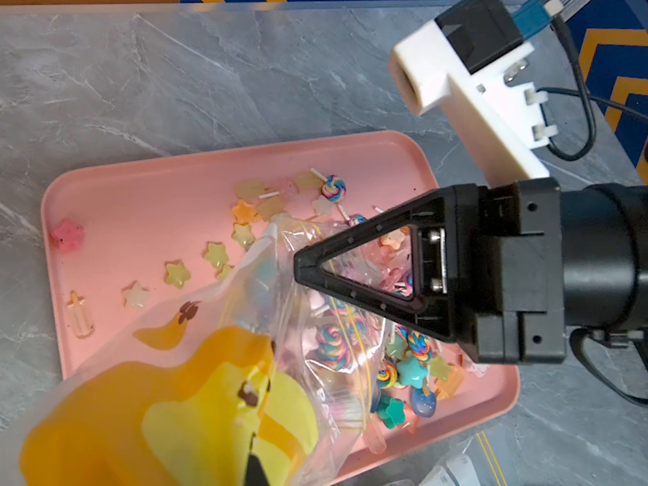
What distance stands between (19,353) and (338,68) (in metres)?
0.419

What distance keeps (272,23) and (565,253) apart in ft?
1.294

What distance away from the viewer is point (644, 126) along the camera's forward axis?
702 mm

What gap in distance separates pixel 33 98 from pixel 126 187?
0.115 meters

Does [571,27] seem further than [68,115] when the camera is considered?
Yes

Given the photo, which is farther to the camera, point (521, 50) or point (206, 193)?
point (206, 193)

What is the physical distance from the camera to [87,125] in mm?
331

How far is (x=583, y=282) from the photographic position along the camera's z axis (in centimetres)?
19.6

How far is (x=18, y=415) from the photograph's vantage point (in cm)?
23.9

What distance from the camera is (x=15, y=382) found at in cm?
24.6

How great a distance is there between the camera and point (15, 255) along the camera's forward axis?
0.886 ft

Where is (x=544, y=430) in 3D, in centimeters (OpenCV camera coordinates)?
(18.8, 15.8, 43.7)

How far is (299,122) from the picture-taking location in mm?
437

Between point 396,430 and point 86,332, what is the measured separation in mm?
259

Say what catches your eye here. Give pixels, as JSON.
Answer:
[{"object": "ziploc bag", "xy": [164, 424]}]

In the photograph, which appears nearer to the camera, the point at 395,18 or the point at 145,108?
the point at 145,108

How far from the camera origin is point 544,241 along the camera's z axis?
0.579ft

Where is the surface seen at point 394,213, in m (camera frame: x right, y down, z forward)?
(0.030, -0.013, 0.211)
